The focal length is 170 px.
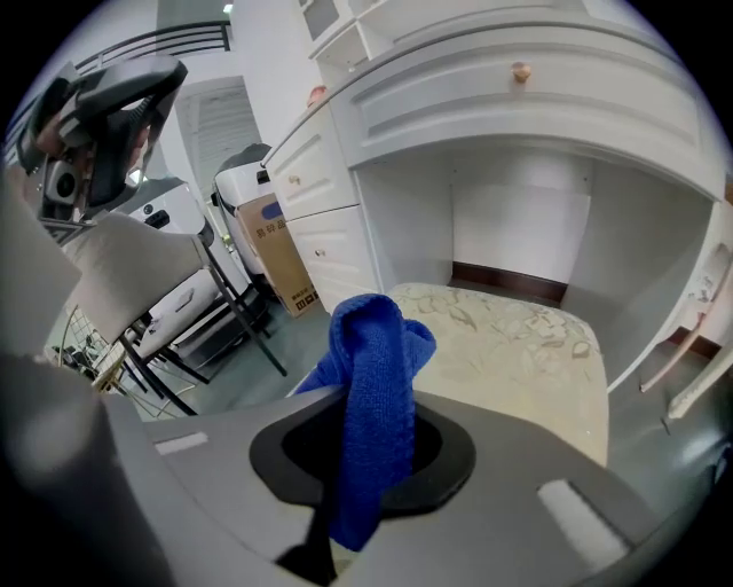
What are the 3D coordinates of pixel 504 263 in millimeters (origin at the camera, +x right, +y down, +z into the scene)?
(659, -166, 693)

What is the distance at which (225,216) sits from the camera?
1.026 m

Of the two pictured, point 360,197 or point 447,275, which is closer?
point 360,197

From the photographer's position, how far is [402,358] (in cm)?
8.3

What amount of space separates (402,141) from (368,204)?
15.7 cm

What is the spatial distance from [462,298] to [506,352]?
73 mm

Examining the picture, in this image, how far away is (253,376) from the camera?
0.706 metres

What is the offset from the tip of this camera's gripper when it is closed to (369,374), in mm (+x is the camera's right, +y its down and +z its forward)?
(8, -17, -29)

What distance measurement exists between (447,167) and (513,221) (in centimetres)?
36.1

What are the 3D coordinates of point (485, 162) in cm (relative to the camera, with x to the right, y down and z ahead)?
(47.1, -54.1, 50.5)

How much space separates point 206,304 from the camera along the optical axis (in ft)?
1.577

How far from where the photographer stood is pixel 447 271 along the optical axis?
842mm

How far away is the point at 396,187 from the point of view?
39.5cm

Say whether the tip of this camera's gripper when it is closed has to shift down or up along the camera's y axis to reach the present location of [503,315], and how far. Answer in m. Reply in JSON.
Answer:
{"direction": "up", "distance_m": 0.036}

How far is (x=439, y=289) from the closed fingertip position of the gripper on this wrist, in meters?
0.141

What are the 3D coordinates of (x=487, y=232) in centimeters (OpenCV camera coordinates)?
(55.3, -30.2, 67.4)

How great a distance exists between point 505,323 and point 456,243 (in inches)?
32.36

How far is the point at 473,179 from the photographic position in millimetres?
578

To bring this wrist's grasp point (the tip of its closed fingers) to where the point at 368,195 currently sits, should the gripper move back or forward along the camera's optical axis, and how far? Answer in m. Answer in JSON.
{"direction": "forward", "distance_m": 0.237}

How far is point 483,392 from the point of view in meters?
0.094

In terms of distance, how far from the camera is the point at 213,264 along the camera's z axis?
56.5 centimetres

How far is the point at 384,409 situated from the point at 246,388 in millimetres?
897

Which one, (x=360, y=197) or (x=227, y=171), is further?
(x=227, y=171)

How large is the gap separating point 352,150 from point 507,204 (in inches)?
26.76

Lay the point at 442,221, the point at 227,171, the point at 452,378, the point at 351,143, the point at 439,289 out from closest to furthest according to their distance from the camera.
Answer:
the point at 452,378 < the point at 439,289 < the point at 351,143 < the point at 442,221 < the point at 227,171

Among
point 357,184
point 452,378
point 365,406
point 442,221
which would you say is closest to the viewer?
point 365,406

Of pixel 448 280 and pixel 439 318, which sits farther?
pixel 448 280
